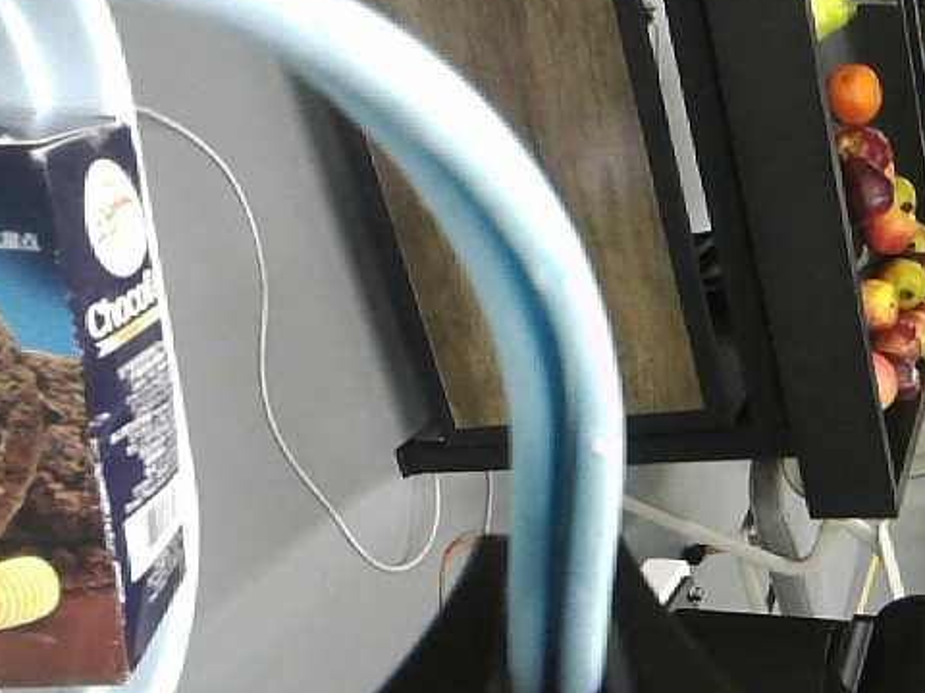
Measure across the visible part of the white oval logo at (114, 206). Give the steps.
Actual size ~ 2.3 cm
Endpoints: (110, 159), (120, 277)
Apparent size = sqrt((120 - 110)**2 + (277 - 159)**2) = 118 px
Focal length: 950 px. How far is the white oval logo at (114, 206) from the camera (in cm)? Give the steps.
Distance = focal length * actual size / apparent size = 950 * 2.3 / 118 = 18.5 cm
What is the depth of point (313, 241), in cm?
140.8
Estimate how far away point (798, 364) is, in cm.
110.9
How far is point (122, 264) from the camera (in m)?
0.194
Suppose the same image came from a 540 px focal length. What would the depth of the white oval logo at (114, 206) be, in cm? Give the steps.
Distance = focal length * actual size / apparent size = 540 * 2.3 / 118 = 10.5 cm
